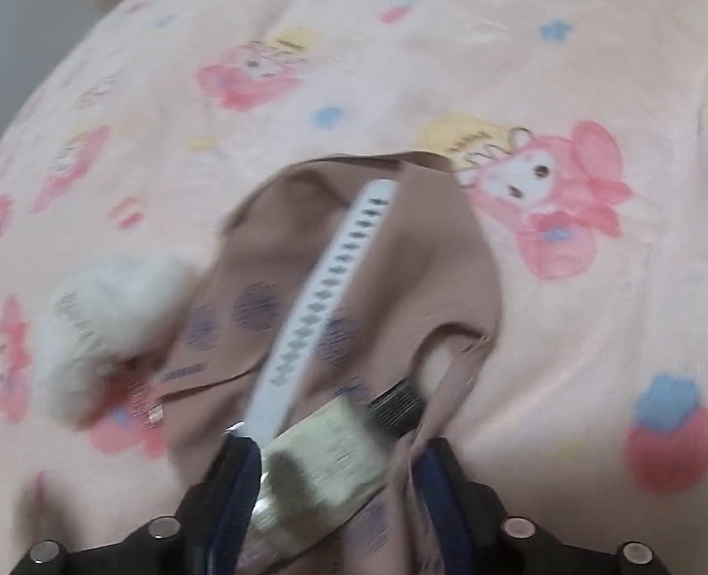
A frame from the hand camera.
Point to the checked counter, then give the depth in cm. I can't see the checked counter here.
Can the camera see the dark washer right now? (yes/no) No.
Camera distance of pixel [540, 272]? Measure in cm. Its depth is about 14.0 cm.
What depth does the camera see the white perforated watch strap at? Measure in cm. Maybe 15.0 cm.
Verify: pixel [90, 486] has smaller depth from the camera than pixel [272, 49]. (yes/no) Yes.
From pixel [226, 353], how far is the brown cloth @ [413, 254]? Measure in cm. Straight line: 7.8 cm.
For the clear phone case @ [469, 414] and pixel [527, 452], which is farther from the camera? I'd need a view that shows the clear phone case, and this one doesn't.
